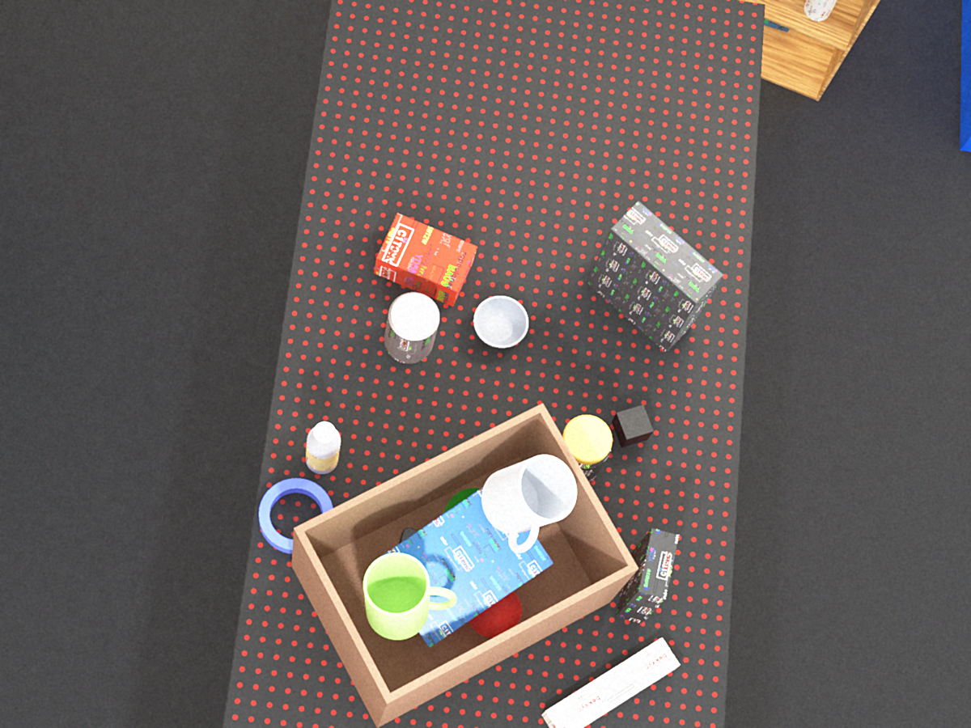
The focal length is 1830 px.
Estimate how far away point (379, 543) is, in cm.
262.9
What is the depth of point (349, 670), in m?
2.540
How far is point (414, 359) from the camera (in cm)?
270.8
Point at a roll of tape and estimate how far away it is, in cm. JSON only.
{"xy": [278, 493], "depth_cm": 261.4}
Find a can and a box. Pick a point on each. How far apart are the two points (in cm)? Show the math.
Can: at (411, 328), depth ≈ 262.9 cm
Box: at (612, 687), depth ≈ 256.2 cm
Gap in the image plane ≈ 58.0 cm
Depth gap = 262.9 − 256.2 = 6.7 cm
Distance = √(gap in the image plane² + depth gap²) = √(58.0² + 6.7²) = 58.4 cm
